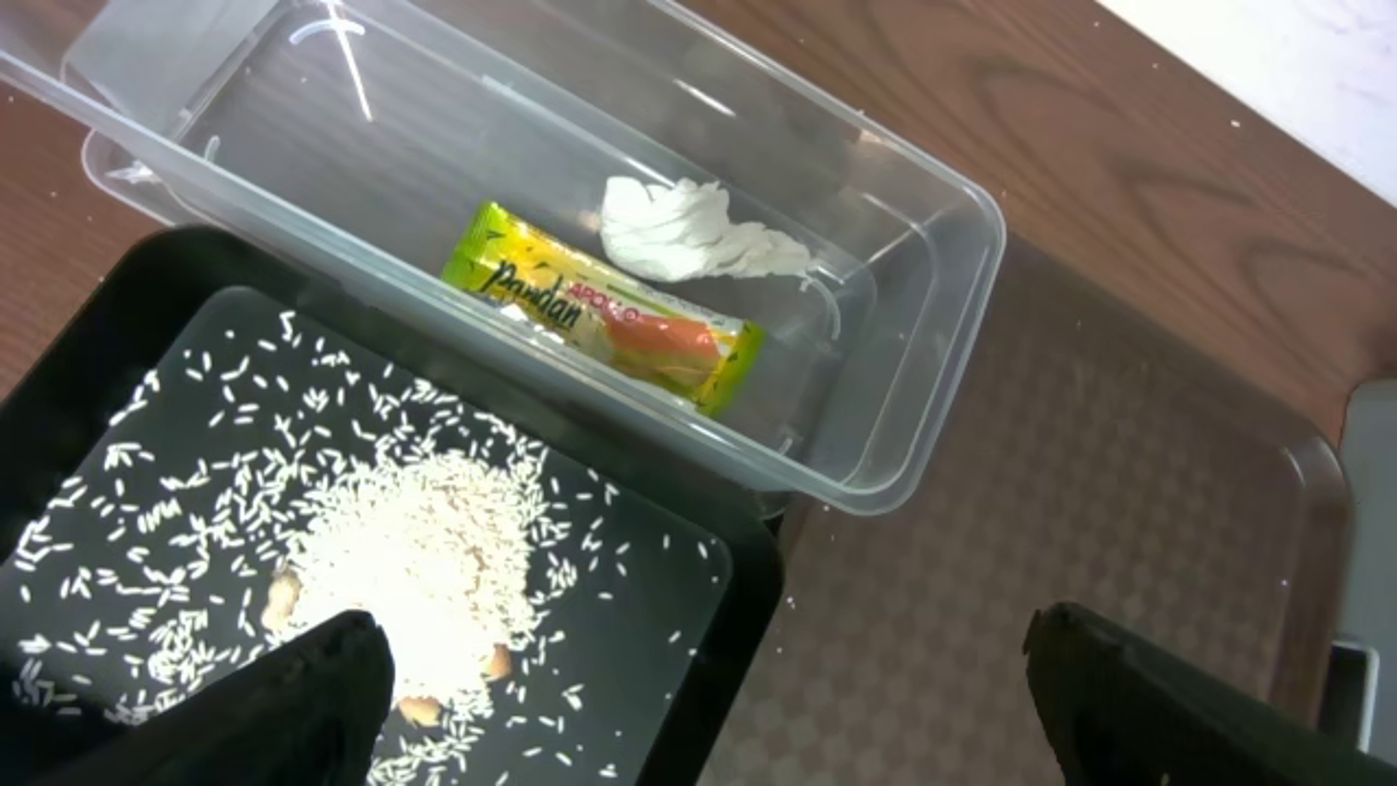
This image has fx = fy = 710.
(1) Does the white tissue measure less than 6 centimeters in width? True or false?
Solution: true
(2) To reach the black tray at (197, 293), does the white tissue need to go left or right, judging by the image?
Solution: left
(3) The yellow-green wrapper stays put; if you carried the black tray at (197, 293) there, would you move it right or left across the image?
Solution: right
